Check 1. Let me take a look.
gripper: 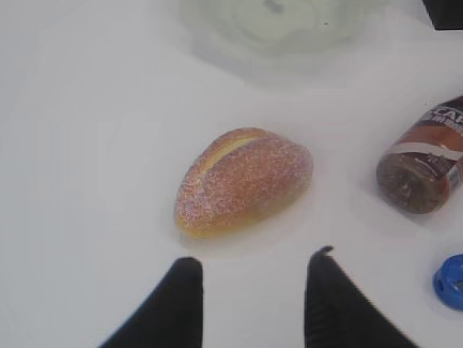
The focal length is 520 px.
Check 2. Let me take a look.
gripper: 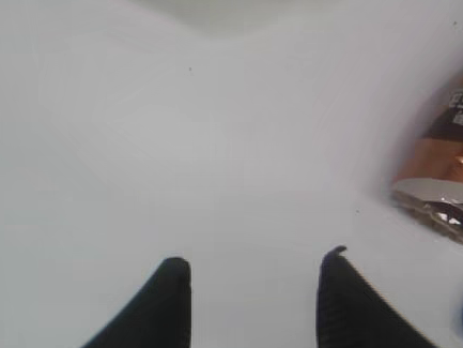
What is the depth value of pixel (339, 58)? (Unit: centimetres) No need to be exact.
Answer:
33 cm.
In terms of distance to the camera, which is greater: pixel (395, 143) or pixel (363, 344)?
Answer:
Pixel (395, 143).
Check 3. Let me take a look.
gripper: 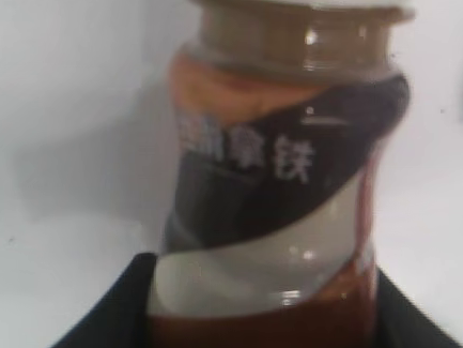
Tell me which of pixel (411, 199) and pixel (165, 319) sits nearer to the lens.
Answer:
Pixel (165, 319).
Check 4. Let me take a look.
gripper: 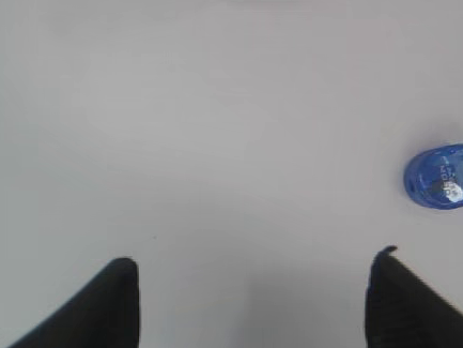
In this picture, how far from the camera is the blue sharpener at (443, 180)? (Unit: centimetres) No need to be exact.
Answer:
30 cm.
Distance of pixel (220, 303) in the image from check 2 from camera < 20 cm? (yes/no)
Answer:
No.
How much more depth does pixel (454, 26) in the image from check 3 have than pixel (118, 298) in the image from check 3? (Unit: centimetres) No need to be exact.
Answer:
3 cm.
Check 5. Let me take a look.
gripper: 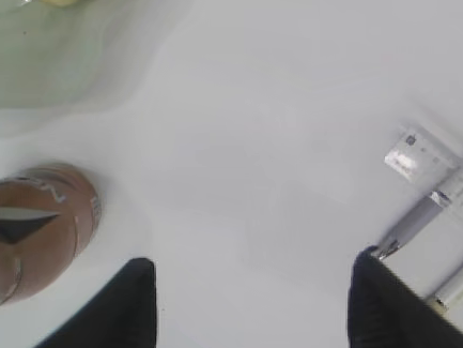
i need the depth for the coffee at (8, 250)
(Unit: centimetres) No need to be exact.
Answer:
21 cm.
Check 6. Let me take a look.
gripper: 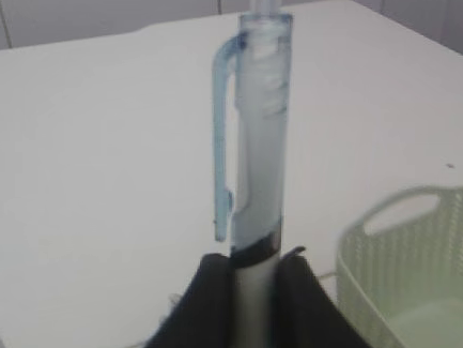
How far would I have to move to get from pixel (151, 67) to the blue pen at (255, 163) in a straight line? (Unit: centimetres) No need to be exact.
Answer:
68 cm.
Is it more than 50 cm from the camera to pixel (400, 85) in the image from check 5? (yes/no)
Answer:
No.
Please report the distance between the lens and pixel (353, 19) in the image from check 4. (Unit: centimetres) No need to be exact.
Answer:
32 cm.
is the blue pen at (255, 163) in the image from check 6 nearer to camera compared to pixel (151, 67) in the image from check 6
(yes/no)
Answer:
Yes.
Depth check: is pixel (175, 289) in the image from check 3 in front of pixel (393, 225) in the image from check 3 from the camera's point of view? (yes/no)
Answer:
Yes.
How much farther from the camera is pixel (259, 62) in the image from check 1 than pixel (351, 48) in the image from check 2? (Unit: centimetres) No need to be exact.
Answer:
19 cm.
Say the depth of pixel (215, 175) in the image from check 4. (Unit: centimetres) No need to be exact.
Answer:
32 cm.
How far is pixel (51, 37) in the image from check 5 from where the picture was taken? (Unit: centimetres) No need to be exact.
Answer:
30 cm.
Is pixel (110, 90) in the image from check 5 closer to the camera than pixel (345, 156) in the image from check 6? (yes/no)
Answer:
Yes.
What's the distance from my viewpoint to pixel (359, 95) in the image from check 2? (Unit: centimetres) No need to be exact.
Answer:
33 cm.
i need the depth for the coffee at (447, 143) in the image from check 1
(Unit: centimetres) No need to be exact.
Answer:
38 cm.
